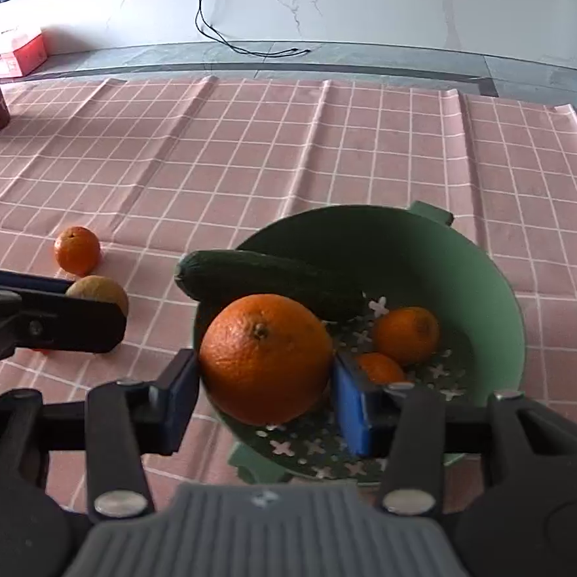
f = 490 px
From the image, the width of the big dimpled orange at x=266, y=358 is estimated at 3.8 centimetres.
